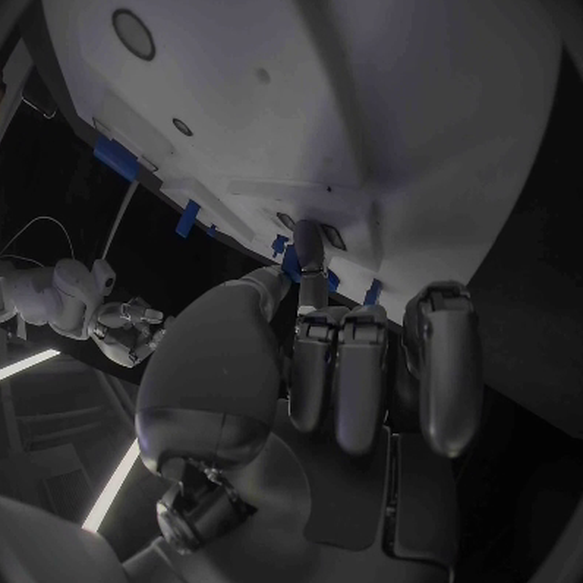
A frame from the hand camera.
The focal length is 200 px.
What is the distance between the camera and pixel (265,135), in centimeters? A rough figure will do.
7
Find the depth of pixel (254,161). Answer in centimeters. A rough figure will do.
9
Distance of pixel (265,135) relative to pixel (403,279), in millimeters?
121
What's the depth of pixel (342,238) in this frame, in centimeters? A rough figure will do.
11
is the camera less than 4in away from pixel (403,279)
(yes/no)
No.
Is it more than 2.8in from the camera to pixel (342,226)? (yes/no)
Yes.
